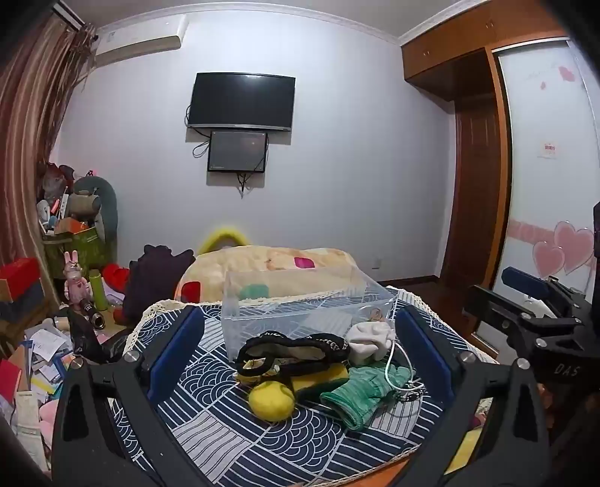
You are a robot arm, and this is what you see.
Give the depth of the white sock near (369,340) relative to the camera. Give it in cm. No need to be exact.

24 centimeters

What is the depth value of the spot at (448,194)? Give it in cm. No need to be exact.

203 centimeters

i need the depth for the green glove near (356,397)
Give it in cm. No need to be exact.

19 centimeters

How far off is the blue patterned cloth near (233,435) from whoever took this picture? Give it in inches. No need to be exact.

7 inches

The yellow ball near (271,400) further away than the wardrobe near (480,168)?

no

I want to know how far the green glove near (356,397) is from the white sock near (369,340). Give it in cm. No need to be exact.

7 centimeters

